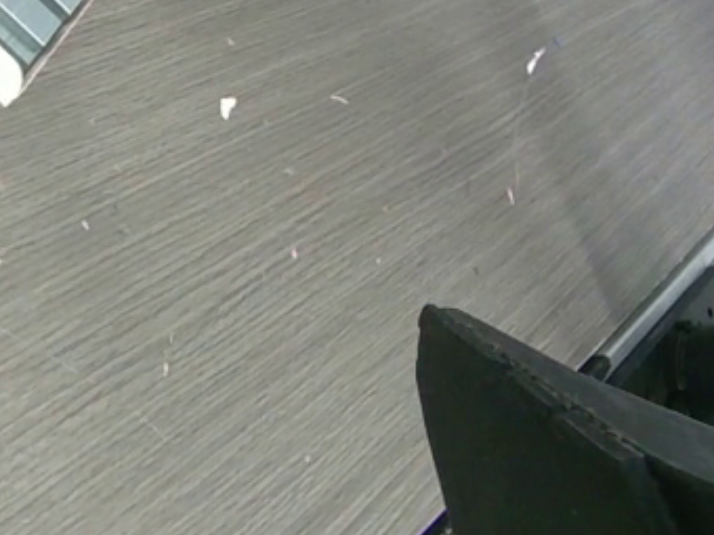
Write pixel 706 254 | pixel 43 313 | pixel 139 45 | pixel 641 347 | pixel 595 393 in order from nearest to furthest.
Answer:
pixel 595 393, pixel 43 313, pixel 139 45, pixel 641 347, pixel 706 254

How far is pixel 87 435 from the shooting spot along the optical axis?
27.9 cm

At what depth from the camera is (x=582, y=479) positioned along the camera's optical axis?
9.8cm

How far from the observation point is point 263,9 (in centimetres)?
36.8

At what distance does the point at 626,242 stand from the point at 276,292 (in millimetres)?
282

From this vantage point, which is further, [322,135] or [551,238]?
[551,238]

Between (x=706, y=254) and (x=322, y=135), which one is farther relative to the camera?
(x=706, y=254)

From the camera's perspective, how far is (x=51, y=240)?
0.915ft

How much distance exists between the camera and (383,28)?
0.425m

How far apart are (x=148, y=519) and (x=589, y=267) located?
1.024 feet

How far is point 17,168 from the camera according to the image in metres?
0.272

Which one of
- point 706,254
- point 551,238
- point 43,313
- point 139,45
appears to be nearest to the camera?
point 43,313

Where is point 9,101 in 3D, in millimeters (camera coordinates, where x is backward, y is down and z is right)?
(-258, -50, -104)

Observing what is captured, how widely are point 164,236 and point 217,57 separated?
0.078 metres

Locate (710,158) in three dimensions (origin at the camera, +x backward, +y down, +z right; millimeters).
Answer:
(-670, -75, 232)

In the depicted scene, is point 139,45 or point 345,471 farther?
point 345,471

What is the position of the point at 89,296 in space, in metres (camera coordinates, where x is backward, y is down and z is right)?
(-0.287, 0.010, -0.087)

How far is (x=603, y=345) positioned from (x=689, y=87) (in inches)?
9.33

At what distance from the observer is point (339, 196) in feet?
1.260

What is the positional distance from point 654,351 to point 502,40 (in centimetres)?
18.9

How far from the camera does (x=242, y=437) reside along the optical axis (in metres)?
0.327

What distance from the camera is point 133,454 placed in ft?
0.956

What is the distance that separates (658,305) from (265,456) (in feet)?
1.055
